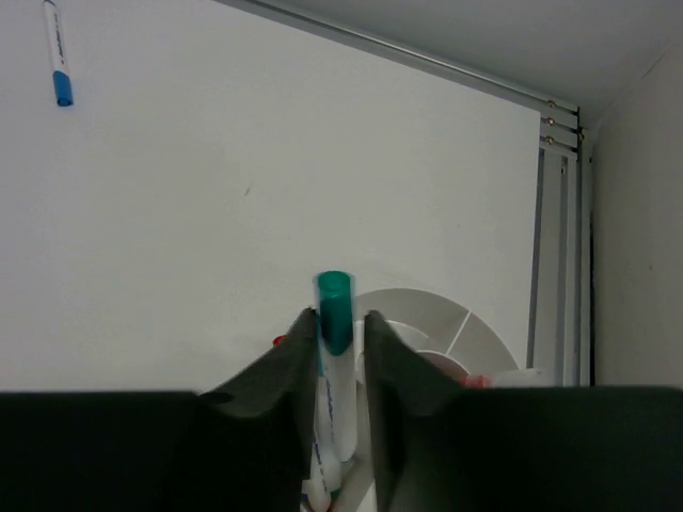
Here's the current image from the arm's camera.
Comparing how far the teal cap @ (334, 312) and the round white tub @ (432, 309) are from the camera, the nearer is the teal cap.
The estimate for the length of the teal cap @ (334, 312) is 1 in.
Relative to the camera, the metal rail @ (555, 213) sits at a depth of 17 in.
